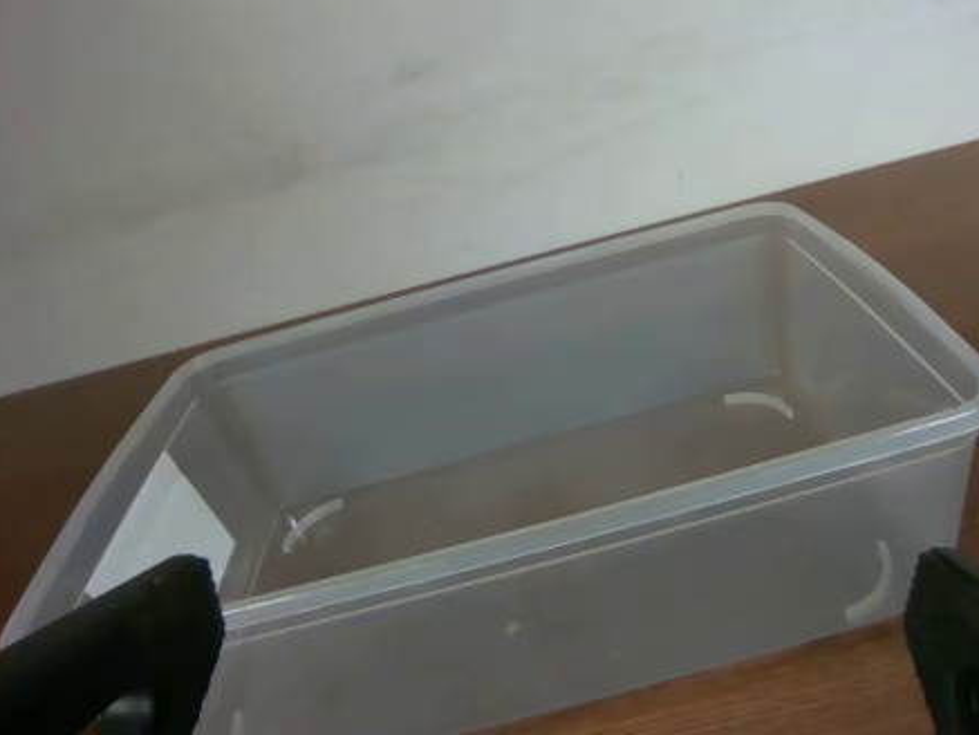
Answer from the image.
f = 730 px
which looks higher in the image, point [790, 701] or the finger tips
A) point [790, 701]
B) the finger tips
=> B
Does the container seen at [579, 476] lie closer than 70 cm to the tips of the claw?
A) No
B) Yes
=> B
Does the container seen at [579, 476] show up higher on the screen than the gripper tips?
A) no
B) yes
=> B
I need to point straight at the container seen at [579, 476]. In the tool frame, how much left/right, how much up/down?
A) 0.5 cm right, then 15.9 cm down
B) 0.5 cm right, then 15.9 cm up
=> A
